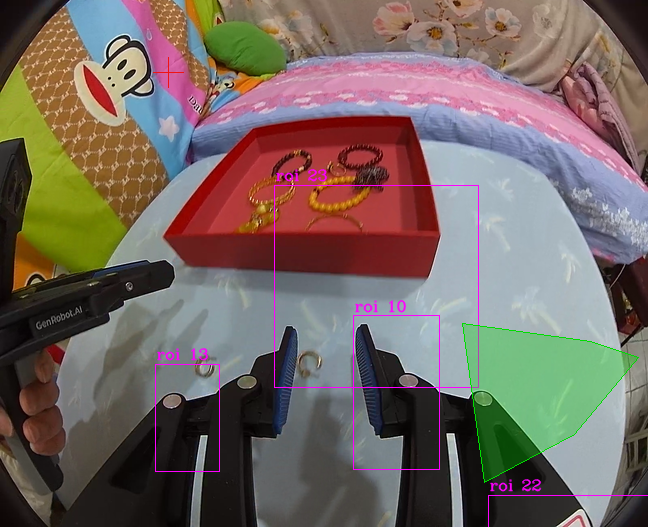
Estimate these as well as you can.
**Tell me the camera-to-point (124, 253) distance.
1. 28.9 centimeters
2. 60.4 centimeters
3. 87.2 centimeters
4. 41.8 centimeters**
1

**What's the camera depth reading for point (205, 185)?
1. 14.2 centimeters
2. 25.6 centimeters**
2

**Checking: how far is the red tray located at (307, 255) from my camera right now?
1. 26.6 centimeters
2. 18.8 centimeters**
2

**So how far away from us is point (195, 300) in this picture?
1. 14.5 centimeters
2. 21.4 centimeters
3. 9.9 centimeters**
2

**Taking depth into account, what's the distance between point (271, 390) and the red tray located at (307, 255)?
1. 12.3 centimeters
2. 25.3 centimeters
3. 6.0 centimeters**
1

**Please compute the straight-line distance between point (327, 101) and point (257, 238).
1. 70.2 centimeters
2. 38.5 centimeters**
2

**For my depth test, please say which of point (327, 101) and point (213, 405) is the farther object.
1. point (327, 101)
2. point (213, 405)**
1

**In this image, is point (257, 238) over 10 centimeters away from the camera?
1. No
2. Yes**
2

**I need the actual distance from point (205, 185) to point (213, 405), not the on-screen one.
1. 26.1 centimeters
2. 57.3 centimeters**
1

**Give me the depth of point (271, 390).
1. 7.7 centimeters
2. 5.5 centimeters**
1

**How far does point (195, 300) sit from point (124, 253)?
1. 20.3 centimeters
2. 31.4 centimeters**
1

